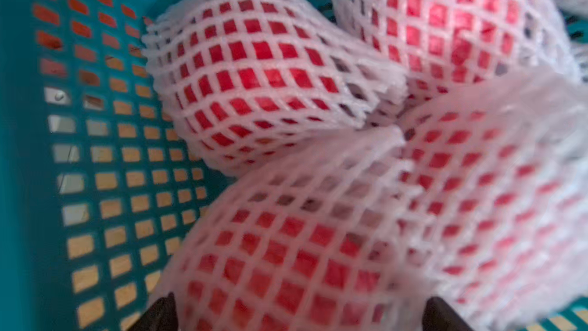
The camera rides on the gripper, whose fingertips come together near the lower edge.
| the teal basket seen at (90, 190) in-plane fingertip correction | 3 in left; 1 in up. |
